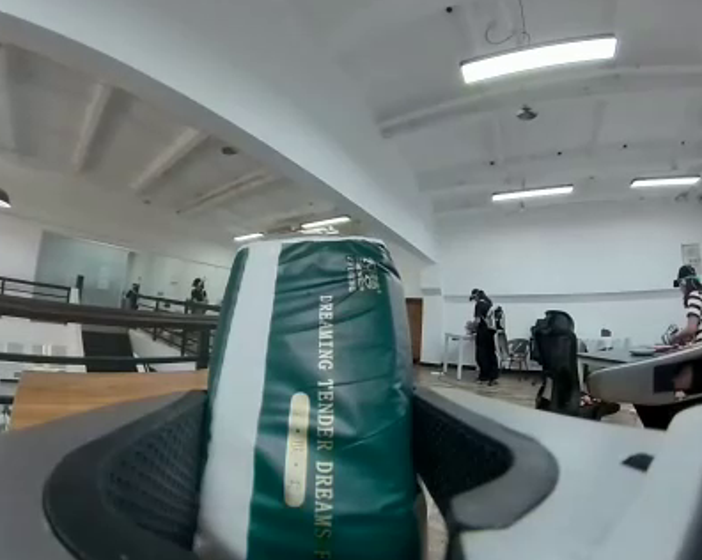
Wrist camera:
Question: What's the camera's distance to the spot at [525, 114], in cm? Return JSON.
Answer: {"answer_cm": 200.7}

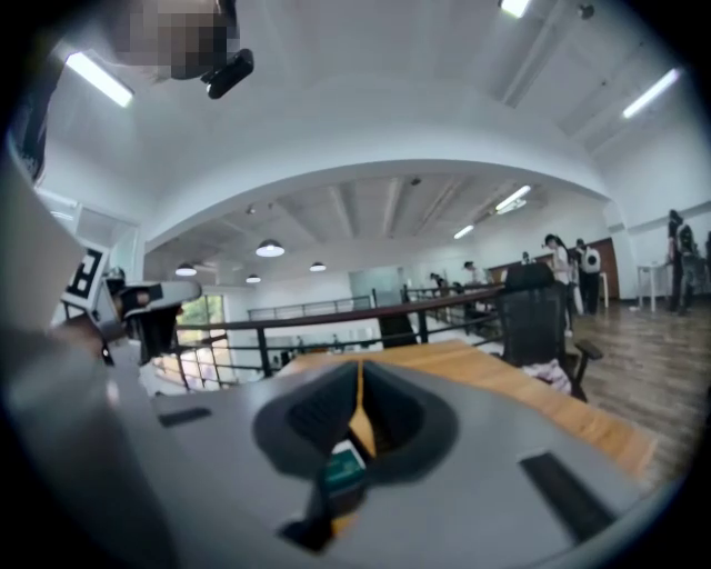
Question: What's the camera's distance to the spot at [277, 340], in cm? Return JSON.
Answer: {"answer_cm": 627.2}

